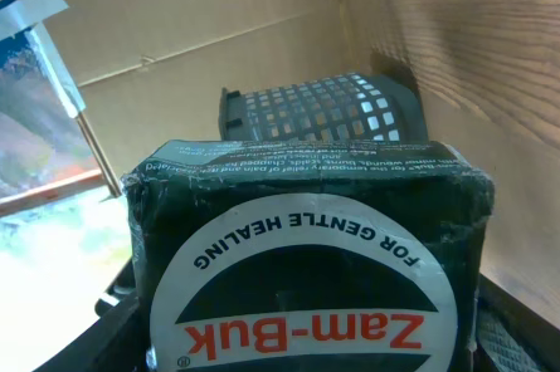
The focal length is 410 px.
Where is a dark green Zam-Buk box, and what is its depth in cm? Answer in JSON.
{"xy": [306, 241], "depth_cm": 6.8}
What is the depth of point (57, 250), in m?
1.049
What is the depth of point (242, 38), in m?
0.871
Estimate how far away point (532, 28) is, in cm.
29.8
